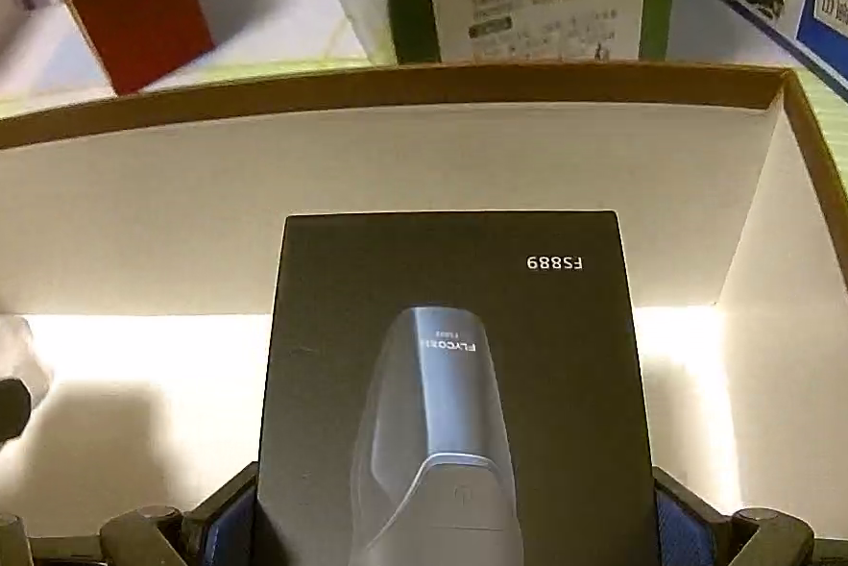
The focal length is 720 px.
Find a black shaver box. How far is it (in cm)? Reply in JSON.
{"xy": [454, 514], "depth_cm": 11.4}
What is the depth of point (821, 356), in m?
0.16
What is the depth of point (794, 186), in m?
0.17
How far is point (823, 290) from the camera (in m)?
0.16
